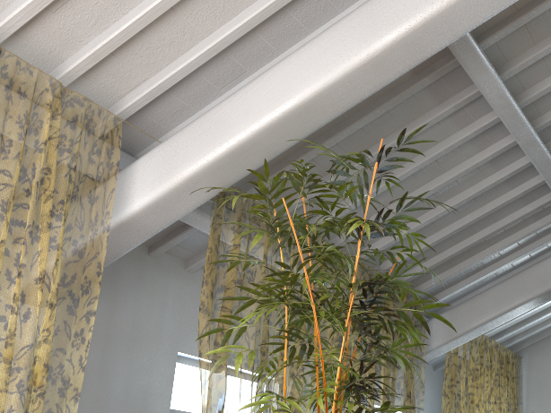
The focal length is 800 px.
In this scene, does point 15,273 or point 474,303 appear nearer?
point 474,303

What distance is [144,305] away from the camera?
571cm

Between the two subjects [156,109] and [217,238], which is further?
[217,238]

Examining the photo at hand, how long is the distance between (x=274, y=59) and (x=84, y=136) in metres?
4.97

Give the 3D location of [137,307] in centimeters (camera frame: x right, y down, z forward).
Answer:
(-97, 72, 565)

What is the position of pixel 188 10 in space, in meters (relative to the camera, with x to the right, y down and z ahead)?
(-0.44, -0.99, 4.09)

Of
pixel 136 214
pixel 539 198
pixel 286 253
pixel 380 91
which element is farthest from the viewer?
pixel 286 253

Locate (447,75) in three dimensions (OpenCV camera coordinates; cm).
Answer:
(112, -85, 514)

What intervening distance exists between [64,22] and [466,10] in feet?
6.34

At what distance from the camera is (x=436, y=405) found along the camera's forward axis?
10.1 m

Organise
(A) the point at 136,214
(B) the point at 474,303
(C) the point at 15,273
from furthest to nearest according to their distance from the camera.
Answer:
(C) the point at 15,273
(B) the point at 474,303
(A) the point at 136,214

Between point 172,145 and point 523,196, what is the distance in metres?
3.72

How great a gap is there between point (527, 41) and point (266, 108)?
2.01m

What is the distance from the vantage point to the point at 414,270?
7.45m

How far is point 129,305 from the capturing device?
5582mm

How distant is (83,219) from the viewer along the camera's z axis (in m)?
9.06

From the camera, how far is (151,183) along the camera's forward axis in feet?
14.3

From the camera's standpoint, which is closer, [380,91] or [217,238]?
[380,91]

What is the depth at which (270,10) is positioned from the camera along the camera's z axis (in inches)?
164

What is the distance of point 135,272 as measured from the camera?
5670mm

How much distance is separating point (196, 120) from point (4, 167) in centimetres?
581

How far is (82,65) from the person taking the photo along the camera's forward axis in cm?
412

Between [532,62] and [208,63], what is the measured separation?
2187 millimetres
